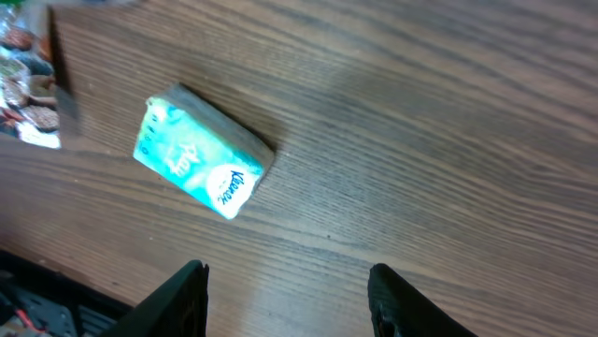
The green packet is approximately 0.072 m in width.
